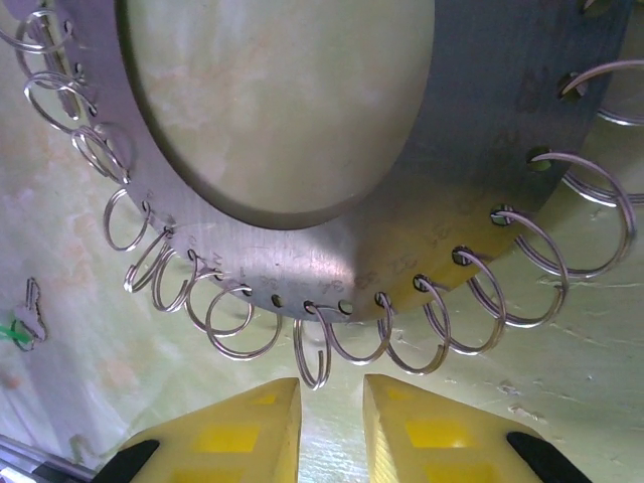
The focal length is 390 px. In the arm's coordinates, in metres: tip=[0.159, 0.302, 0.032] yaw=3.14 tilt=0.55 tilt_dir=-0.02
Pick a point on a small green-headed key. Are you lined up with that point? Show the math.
Small green-headed key: pixel (29, 315)
Spot straight below the gripper: (368, 348)
Error right in the picture ≈ -0.222 m
Error up in the picture ≈ -0.060 m, ignoring height (the point only appears above the landing spot because of the viewpoint)
Picture right, in the arm's axes = (cos(yaw), sin(yaw)) = (cos(3.14), sin(3.14)) = (-1.000, 0.002)
Picture up, in the arm's axes = (-sin(yaw), cos(yaw)) = (-0.002, -1.000)
Move = error right * picture right + error up * picture up = -0.222 * (-1.000, 0.002) + (-0.060) * (-0.002, -1.000) = (0.222, 0.060) m
New position = tip + move = (0.159, 0.302) + (0.222, 0.060) = (0.381, 0.362) m
Length of the move = sqrt(0.222^2 + 0.060^2) = 0.230 m
Lined up (within 0.02 m)? 0.230 >= 0.02, so no
